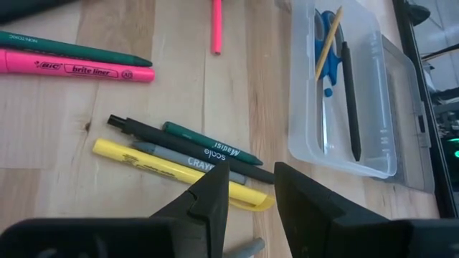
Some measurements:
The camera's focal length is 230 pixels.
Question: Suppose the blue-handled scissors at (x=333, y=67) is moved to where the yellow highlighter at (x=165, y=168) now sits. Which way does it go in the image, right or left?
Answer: left

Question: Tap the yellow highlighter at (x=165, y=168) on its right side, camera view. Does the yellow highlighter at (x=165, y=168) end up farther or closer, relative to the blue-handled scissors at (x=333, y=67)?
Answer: farther

